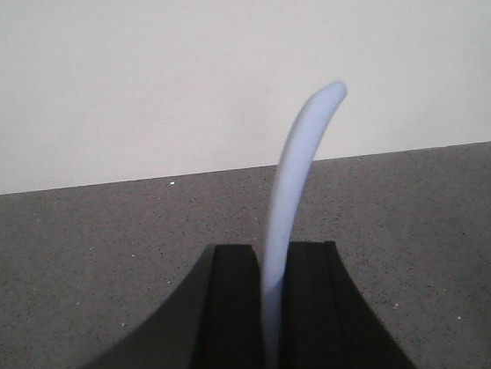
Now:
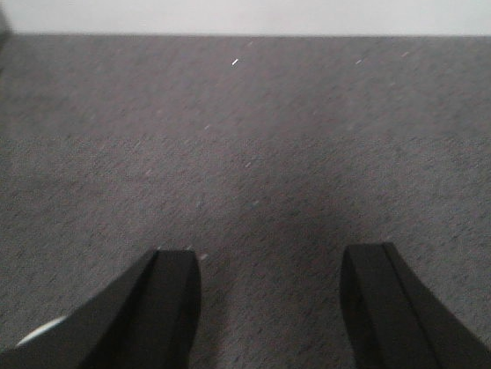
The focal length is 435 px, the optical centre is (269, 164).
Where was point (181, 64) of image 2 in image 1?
[112, 207]
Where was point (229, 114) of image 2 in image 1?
[154, 242]
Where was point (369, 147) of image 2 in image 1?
hidden
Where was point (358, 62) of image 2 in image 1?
[262, 187]
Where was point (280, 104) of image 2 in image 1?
[199, 227]
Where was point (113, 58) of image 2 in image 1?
[49, 210]
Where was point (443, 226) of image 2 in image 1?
hidden
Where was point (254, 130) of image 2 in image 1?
[177, 252]
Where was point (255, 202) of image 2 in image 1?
hidden
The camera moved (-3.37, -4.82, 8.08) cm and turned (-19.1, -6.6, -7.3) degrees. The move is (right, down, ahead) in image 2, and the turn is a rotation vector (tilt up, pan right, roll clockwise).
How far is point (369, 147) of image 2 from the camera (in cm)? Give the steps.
Match in image 1: hidden, so can't triangulate
Estimated depth ≈ 42.7 cm
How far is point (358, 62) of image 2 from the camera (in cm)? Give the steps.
Match in image 1: (262, 187)
Lens distortion: small
Without the rotation = (262, 187) rotated by (19.1, 6.6, 7.3) degrees = (320, 41)
Shift in x = 320 − 358 = -38 px
Pixels from centre = 320 − 269 = 51 px
Depth = (focal length × move right − pixels from centre × move ahead) ÷ shift = (435 × (-3.37) − 51 × 8.08) ÷ (-38) = (-1465.95 − 412.08) ÷ (-38) = -1878.03 ÷ (-38) = 49.4 cm
